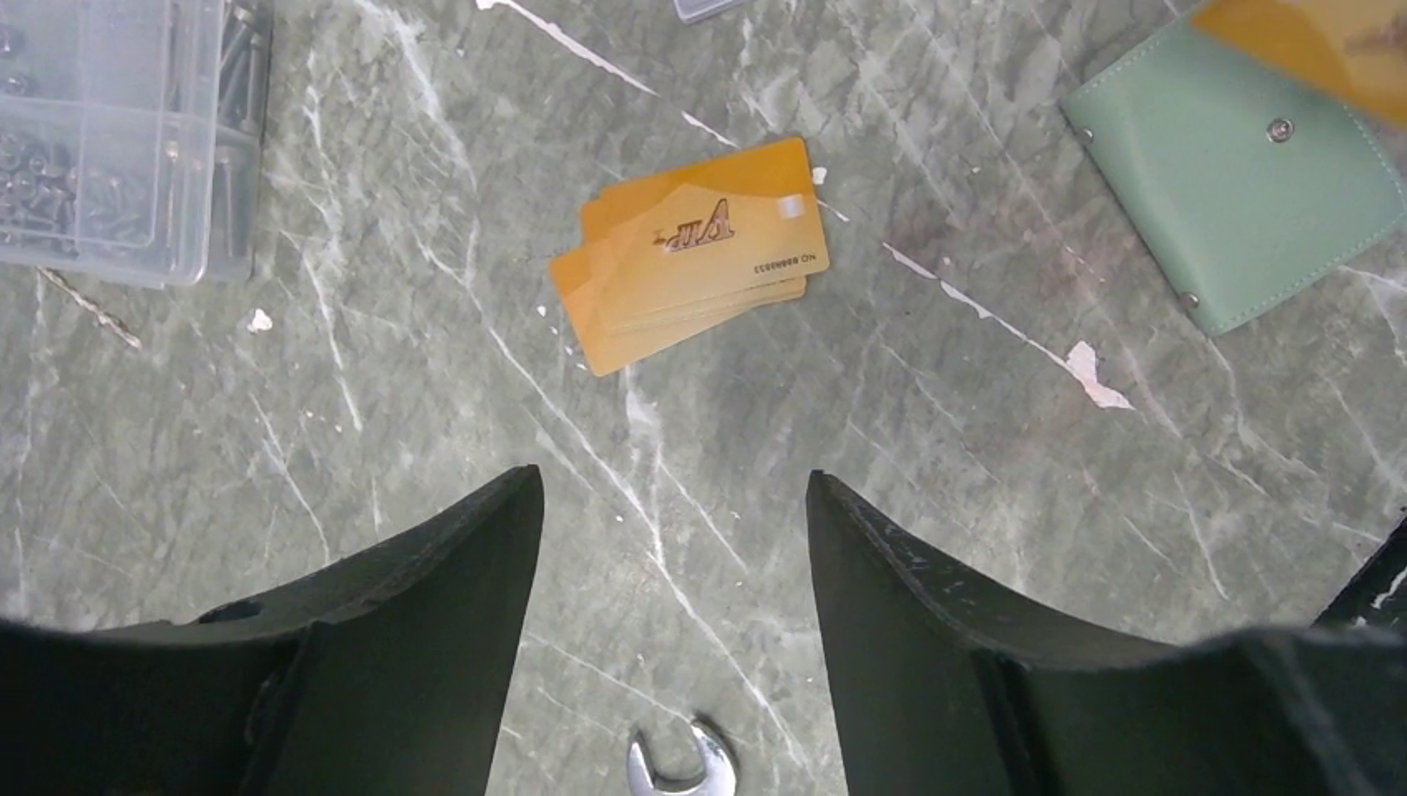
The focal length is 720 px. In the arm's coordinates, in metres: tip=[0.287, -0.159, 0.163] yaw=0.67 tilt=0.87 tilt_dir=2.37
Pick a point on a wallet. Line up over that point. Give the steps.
Wallet: at (1248, 173)
Where the gripper would land: (744, 436)
Offset right in the image ≈ 0.179 m
Offset up in the image ≈ 0.098 m
Image right, in the arm's axes = (cos(yaw), sin(yaw)) = (cos(0.67), sin(0.67)) = (0.784, 0.621)
Image up, in the arm's axes = (-sin(yaw), cos(yaw)) = (-0.621, 0.784)
Move = offset right × image right + offset up × image up = 0.179 × (0.784, 0.621) + 0.098 × (-0.621, 0.784) = (0.079, 0.188) m
New position = tip + move = (0.287, -0.159) + (0.079, 0.188) = (0.366, 0.029) m
Distance to move = √(0.079² + 0.188²) = 0.204 m
Lined up to begin with (within 0.02 m)? 0.204 ≥ 0.02, so no
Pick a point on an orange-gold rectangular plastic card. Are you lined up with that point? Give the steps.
Orange-gold rectangular plastic card: at (1331, 42)
Where the gripper would land: (744, 436)
Offset right in the image ≈ 0.176 m
Offset up in the image ≈ 0.122 m
Image right, in the arm's axes = (cos(yaw), sin(yaw)) = (cos(0.67), sin(0.67)) = (0.784, 0.621)
Image up, in the arm's axes = (-sin(yaw), cos(yaw)) = (-0.621, 0.784)
Move = offset right × image right + offset up × image up = 0.176 × (0.784, 0.621) + 0.122 × (-0.621, 0.784) = (0.062, 0.205) m
New position = tip + move = (0.287, -0.159) + (0.062, 0.205) = (0.349, 0.046) m
Distance to move = √(0.062² + 0.205²) = 0.214 m
Lined up (within 0.02 m)? 0.214 ≥ 0.02, so no
